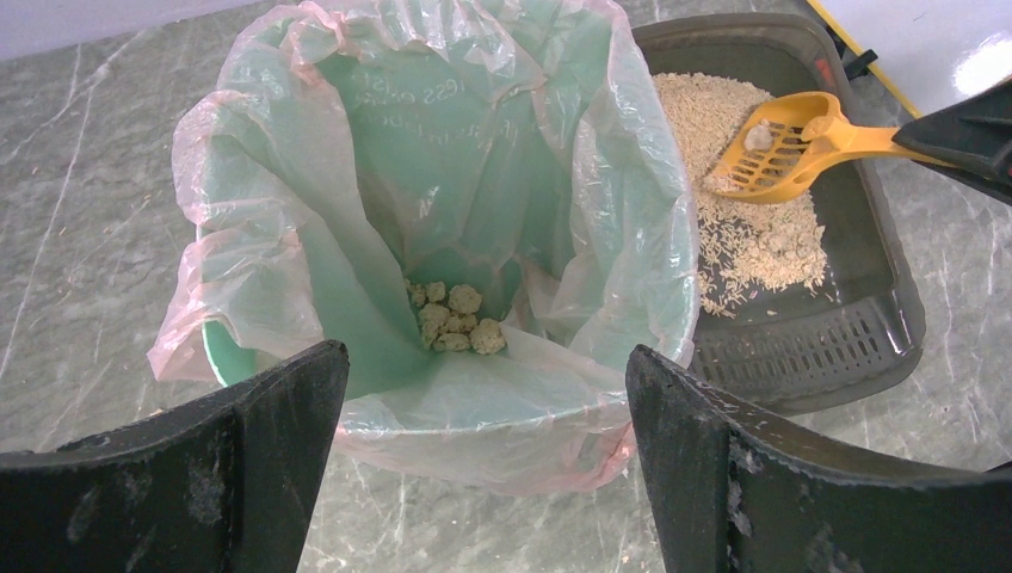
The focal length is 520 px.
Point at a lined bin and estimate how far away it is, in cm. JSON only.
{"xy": [394, 143], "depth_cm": 33.4}
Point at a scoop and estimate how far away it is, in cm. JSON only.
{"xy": [776, 149], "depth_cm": 42.7}
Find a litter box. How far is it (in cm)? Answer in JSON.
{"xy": [877, 275], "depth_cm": 44.2}
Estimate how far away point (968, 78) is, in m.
0.50
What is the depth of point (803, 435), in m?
0.08
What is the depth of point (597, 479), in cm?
29.6
